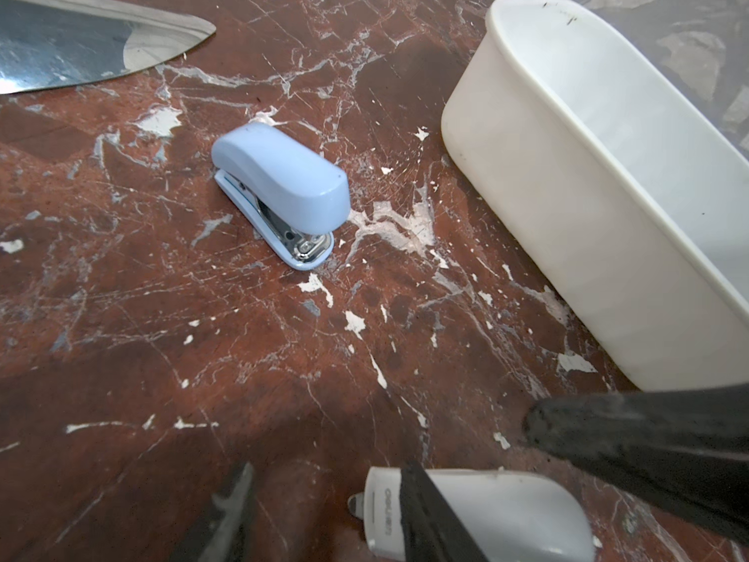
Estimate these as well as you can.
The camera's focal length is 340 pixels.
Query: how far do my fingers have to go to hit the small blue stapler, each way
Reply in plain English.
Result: 1.3 cm to the left, 6.3 cm up and 6.3 cm forward to reach the small blue stapler.
